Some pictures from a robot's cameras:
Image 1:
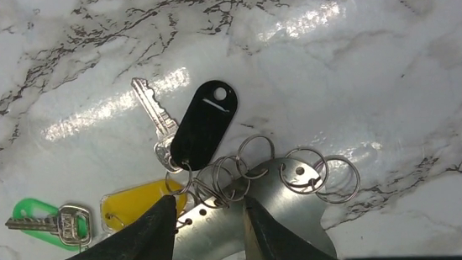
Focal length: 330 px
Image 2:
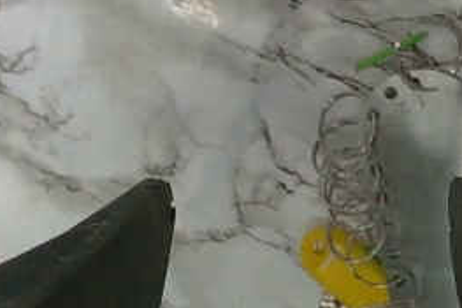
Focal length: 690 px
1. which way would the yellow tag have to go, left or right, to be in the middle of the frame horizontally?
Left
